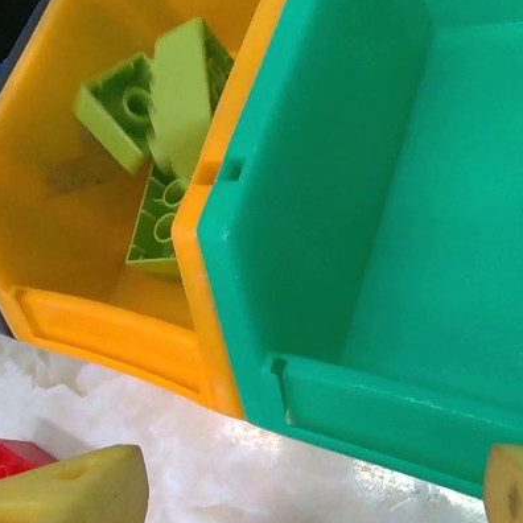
Q: After mirroring the image top-to-bottom, on which side of the gripper, right or left, would the small red lego located at (5,457) sit?
A: left
Q: If this photo were printed on thin paper and viewed from the front, which side would the green container located at (466,229) be on, left or right?
A: right
